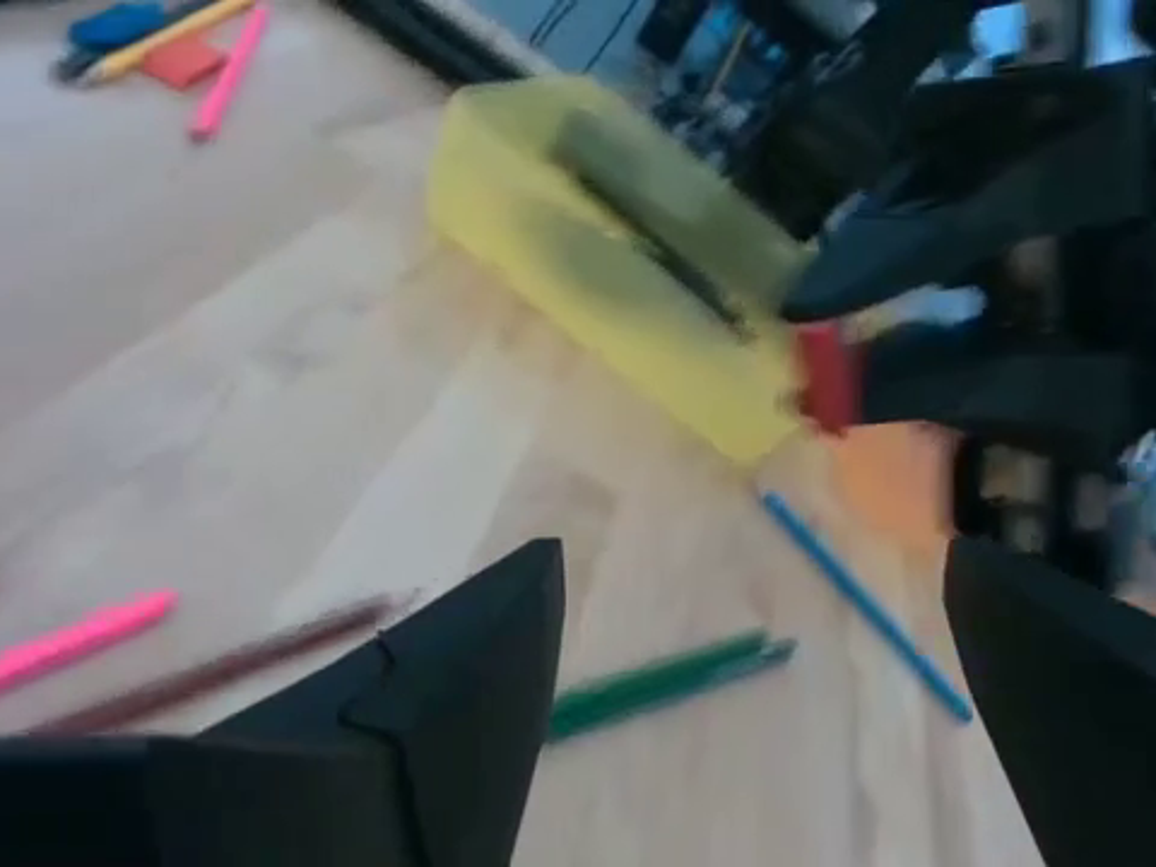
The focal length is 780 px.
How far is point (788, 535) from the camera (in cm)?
43.0
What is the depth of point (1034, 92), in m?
0.159
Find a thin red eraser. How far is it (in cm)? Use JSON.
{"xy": [832, 384], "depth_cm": 15.0}
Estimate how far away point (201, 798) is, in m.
0.038
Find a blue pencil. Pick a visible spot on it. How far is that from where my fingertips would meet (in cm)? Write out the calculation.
Where the fingertips would meet: pixel (762, 576), depth: about 11.0 cm
Blue pencil: pixel (793, 526), depth: about 43.2 cm
Ahead = object depth - fingertip depth = 43.2 - 11.0 = 32.2 cm
Right of the fingertips: about 4.7 cm
Down from the fingertips: about 2.8 cm
Distance = sqrt(ahead^2 + right^2 + down^2) = sqrt(32.2^2 + 4.7^2 + 2.8^2) = 32.7 cm
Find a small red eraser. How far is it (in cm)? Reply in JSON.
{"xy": [184, 61], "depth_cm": 38.7}
